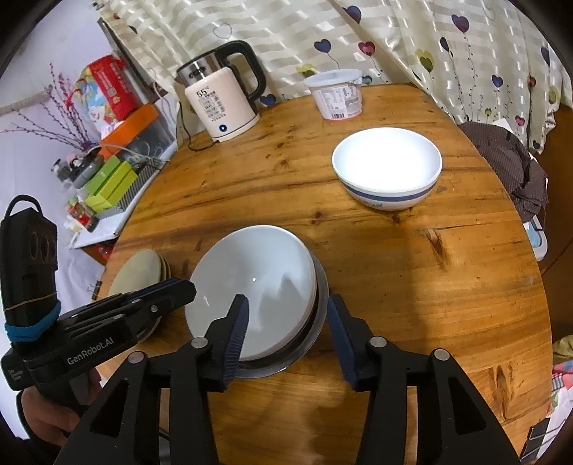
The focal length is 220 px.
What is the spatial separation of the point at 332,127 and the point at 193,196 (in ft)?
0.972

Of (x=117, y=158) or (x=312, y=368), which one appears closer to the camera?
(x=312, y=368)

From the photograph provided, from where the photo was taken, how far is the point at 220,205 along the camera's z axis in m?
0.335

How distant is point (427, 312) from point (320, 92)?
379mm

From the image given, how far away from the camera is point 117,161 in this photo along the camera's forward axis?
527 mm

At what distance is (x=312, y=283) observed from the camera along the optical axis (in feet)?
0.455

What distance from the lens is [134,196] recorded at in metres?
0.565

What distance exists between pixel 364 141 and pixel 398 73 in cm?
47.6

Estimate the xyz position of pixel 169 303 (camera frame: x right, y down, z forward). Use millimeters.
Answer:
(-82, 43, 136)

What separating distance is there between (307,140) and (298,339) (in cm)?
33.7

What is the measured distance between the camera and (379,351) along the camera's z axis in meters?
0.069

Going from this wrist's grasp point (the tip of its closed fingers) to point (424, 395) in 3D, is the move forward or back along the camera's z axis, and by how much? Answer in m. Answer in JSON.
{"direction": "back", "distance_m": 0.075}

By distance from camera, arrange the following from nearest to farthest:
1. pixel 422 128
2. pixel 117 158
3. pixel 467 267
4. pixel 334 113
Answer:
1. pixel 467 267
2. pixel 422 128
3. pixel 334 113
4. pixel 117 158

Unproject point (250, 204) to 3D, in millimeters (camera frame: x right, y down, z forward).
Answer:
(-51, -55, 308)

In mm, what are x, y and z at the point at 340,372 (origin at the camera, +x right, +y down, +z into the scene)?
(43, 104, 151)

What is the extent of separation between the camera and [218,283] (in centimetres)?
18.3

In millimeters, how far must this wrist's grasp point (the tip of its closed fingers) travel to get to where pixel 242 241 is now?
79

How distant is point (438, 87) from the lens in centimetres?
40.1

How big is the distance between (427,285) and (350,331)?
12.4 cm

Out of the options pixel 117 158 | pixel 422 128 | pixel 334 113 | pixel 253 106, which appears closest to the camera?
pixel 422 128

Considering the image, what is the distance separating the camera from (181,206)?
0.388 metres

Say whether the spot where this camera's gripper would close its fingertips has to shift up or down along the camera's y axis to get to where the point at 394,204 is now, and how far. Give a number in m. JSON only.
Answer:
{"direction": "up", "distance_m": 0.070}

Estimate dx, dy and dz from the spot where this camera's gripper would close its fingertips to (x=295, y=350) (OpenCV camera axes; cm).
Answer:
(0.5, 3.5, 0.5)

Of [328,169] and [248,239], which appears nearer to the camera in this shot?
[248,239]

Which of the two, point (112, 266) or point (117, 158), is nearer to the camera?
point (112, 266)

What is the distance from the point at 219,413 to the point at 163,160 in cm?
78.7

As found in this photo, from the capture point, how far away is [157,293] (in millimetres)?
133
